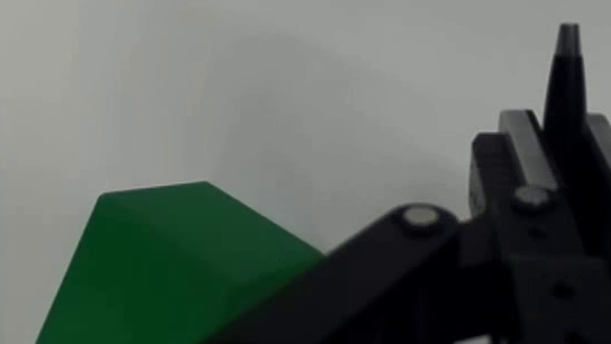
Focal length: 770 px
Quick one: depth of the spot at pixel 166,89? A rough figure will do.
26 centimeters from the camera.
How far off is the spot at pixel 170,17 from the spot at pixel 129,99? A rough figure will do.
That's roughly 3 centimeters.
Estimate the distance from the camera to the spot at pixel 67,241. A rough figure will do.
29 centimeters from the camera.
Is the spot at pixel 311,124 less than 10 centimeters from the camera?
No
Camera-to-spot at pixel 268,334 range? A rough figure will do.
10 centimeters, roughly.
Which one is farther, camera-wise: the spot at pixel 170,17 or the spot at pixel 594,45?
the spot at pixel 170,17
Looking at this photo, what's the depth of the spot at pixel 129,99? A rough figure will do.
That's 27 centimeters.
